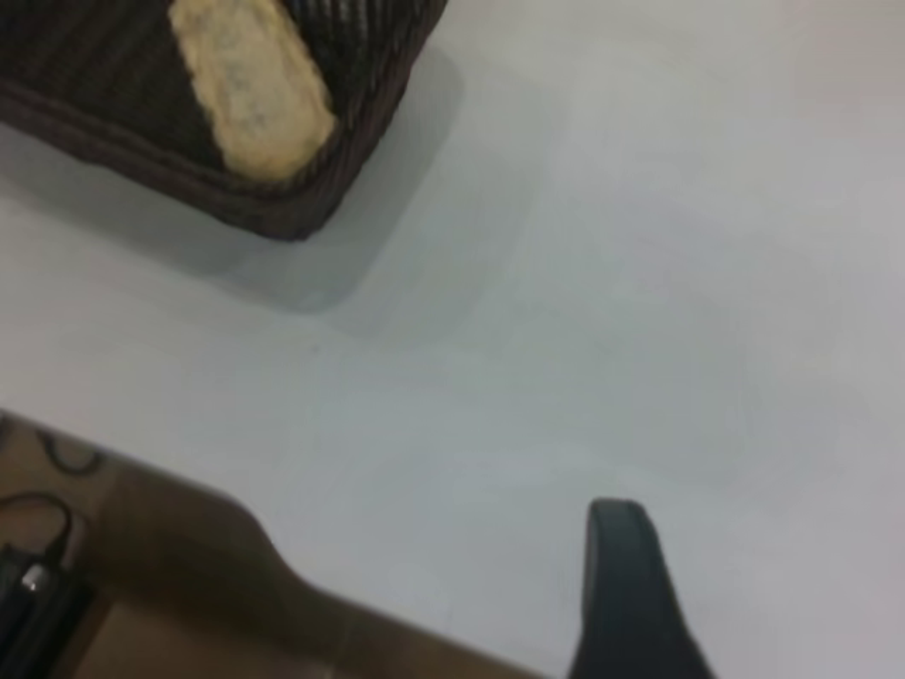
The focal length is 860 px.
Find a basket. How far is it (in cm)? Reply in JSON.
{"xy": [355, 142], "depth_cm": 39.6}
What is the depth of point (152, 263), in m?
0.469
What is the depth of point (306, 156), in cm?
43.5
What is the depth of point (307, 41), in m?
0.521
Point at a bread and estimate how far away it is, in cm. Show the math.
Location: (253, 85)
Edge pixels: (200, 104), (309, 57)
Size in pixels = sqrt((309 - 200)^2 + (104 - 57)^2) = 119 px
True size: about 6.2 cm
Distance from the camera = focal length * true size / size in pixels = 860 * 6.2 / 119 = 44.8 cm
